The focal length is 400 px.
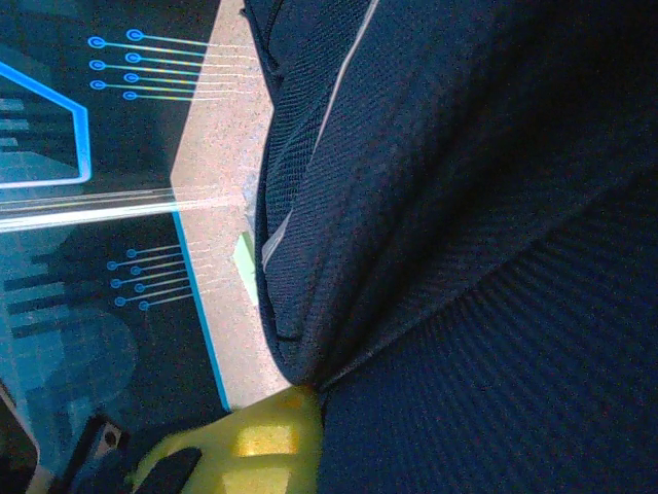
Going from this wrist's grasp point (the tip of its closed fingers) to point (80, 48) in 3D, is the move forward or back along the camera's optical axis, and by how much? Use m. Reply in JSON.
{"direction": "forward", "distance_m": 0.359}

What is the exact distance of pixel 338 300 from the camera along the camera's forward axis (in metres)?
0.090

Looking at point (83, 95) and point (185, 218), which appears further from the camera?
point (185, 218)

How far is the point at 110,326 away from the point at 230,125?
1.620 feet

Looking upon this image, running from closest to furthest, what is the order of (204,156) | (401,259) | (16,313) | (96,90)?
1. (401,259)
2. (96,90)
3. (204,156)
4. (16,313)

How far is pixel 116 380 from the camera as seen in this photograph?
73.0cm

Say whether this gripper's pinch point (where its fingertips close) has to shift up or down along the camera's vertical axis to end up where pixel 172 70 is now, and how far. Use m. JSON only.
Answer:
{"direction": "up", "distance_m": 0.272}

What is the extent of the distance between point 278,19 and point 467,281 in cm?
23.6

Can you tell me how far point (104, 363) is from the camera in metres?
0.728

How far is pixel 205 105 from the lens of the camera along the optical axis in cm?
55.0

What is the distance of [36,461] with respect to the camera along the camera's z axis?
0.436 ft

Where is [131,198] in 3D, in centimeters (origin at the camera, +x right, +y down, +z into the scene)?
(-40.0, -10.6, 80.4)

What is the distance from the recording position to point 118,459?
0.468 feet

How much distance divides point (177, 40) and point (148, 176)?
0.352 meters

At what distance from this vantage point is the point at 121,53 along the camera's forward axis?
1.559 ft

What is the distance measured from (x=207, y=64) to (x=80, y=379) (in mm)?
578

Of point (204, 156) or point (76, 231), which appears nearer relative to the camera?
point (204, 156)

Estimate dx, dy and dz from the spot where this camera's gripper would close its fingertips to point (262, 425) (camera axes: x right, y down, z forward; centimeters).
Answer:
(-1.3, -0.4, -2.2)

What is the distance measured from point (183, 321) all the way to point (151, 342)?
2.77 inches

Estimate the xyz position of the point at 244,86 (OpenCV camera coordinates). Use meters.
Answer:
(-0.093, -0.178, 0.434)

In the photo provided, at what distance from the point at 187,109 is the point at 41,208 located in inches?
14.20

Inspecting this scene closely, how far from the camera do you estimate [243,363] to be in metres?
0.607

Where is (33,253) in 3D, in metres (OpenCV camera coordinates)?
(-0.541, 0.005, 0.725)

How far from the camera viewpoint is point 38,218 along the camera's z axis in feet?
2.378

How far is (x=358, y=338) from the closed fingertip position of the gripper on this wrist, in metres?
0.015

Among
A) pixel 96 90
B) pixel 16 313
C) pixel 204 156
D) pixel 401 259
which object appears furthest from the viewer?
pixel 16 313
